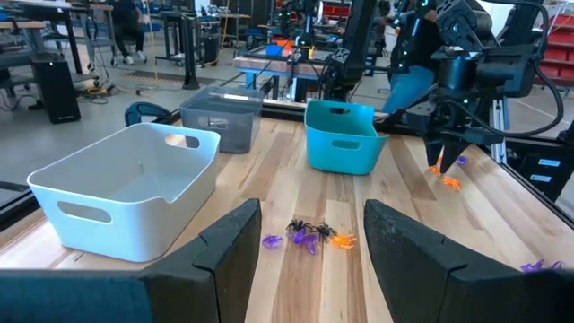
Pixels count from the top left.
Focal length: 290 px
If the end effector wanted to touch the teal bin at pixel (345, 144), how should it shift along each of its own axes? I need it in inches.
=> The fingertips will meet the teal bin at pixel (345, 144) after a gripper-frame move of 3.3 inches to the right, 3.1 inches down and 14.7 inches forward.
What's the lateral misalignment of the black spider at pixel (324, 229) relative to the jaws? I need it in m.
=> Roughly 0.034 meters to the right for the black spider at pixel (324, 229).
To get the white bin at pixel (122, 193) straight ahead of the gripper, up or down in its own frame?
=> To aim directly at the white bin at pixel (122, 193), the end effector must shift, in its own frame, down.
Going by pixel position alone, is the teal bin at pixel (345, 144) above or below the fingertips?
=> In the frame, the teal bin at pixel (345, 144) is above the fingertips.
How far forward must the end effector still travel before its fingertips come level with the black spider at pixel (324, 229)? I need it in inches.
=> 8.9 inches in the pointing direction.
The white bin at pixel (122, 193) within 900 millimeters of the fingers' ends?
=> yes
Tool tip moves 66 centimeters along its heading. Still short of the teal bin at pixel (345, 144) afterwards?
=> no
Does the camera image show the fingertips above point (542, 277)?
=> Yes.
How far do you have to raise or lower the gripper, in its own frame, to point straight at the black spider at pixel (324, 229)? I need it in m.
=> The up/down move of the end effector in its own frame that lines it up with the black spider at pixel (324, 229) is 0.150 meters down.
